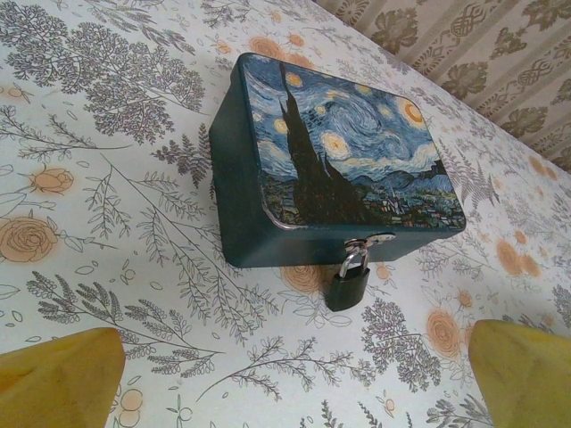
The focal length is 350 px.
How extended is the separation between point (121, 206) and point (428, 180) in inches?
8.66

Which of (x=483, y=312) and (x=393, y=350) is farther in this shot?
(x=483, y=312)

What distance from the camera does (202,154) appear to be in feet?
0.884

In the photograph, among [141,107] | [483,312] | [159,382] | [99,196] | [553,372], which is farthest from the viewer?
[483,312]

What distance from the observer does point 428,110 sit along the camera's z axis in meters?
0.484

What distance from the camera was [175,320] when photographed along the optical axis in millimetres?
207

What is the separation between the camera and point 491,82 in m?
0.537

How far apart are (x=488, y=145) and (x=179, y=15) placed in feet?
1.517

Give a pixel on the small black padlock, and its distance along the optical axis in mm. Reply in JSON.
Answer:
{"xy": [345, 287], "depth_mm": 247}

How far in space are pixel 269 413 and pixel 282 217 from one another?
12.2 cm

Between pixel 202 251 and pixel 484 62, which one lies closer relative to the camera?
pixel 202 251

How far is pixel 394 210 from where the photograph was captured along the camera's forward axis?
230 mm

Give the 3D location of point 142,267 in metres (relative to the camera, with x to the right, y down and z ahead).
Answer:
(-0.089, 0.033, 0.211)

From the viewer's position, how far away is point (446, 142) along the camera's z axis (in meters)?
0.467

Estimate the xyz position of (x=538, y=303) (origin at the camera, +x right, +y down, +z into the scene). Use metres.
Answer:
(0.291, 0.104, 0.400)

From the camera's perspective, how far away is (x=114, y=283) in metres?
0.200

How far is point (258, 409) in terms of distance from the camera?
0.677ft

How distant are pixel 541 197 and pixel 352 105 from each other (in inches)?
17.52

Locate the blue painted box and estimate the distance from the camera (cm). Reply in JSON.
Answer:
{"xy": [340, 160], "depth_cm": 22.6}
